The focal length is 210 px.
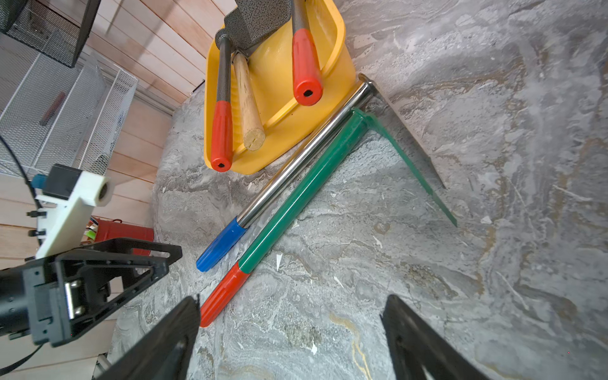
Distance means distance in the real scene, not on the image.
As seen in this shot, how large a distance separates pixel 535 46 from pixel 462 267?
0.179 metres

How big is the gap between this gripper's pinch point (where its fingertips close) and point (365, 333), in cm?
13.8

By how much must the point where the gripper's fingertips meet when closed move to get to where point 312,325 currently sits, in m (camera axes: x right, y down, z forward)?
(0.021, 0.086, 0.130)

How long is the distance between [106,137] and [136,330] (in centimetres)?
46.9

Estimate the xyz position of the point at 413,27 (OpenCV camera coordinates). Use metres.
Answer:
(0.144, -0.176, 0.250)

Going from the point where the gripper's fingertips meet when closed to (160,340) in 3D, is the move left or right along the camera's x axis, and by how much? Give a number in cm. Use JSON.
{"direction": "left", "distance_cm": 4.0}

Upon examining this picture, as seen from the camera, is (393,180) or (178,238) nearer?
(393,180)

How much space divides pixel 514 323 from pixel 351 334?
118mm

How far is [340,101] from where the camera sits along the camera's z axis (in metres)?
0.255

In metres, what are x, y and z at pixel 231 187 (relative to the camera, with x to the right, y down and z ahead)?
(-0.114, 0.000, 0.400)

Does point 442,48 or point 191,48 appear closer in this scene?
point 442,48

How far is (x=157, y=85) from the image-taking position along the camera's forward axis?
0.755 metres

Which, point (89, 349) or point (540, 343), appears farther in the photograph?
point (89, 349)

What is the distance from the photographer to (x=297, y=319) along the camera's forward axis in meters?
0.239

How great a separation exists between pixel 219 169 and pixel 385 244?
202mm

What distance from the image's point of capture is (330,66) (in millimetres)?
217

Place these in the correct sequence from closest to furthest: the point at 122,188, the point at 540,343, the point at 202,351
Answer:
the point at 540,343 < the point at 202,351 < the point at 122,188

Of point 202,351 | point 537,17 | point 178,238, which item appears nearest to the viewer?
point 537,17

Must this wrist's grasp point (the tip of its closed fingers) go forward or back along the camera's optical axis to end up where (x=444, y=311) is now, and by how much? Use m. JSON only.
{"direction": "forward", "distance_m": 0.068}

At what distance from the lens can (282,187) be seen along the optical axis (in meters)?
0.301

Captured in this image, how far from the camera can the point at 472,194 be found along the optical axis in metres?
0.172

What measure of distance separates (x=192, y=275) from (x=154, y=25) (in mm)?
621

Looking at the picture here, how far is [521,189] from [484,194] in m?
0.021

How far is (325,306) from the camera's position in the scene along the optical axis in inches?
8.76

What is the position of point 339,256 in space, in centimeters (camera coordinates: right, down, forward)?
(5.1, 6.9, 22.8)

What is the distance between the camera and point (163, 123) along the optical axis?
79.5cm

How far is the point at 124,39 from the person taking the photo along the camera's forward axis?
0.616 m
